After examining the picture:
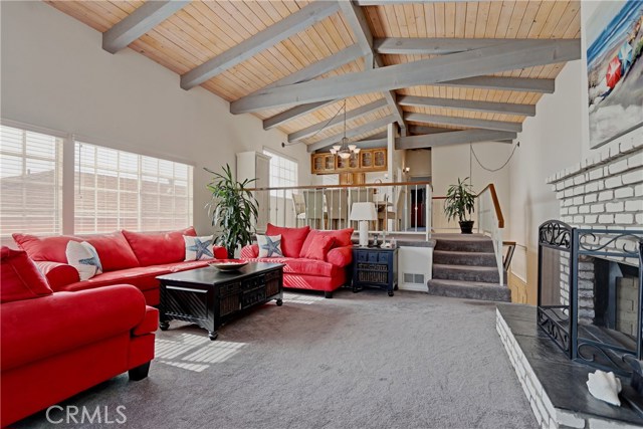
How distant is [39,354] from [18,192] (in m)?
2.63

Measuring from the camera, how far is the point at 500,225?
14.4 ft

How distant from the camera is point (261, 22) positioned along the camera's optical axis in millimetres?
4418

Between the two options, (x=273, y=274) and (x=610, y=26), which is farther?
(x=273, y=274)

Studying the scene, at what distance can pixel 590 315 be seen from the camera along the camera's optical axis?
2.40m

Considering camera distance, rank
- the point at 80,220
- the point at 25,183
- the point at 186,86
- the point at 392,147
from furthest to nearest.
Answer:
the point at 392,147 → the point at 186,86 → the point at 80,220 → the point at 25,183

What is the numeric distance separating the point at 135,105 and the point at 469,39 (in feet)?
15.6

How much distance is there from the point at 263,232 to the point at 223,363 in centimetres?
420

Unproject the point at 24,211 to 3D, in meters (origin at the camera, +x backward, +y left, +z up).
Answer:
(-3.31, 3.09, 0.03)

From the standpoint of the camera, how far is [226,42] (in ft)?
15.3

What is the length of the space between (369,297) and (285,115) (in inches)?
188

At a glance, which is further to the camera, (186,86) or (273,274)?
(186,86)

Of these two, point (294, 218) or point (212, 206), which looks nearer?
point (212, 206)

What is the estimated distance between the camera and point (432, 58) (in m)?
4.56

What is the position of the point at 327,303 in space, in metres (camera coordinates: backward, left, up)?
(-4.00, -0.07, -1.12)

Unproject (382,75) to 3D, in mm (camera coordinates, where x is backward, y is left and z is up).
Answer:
(-4930, -943, 2150)

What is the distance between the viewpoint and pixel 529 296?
19.4 feet

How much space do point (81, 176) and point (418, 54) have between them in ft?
16.8

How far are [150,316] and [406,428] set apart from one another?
1.70 meters

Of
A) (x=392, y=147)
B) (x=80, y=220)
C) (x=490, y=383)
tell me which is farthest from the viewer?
(x=392, y=147)

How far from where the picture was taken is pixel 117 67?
166 inches

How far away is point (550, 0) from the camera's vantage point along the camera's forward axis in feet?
10.9

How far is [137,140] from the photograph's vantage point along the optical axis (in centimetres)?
450
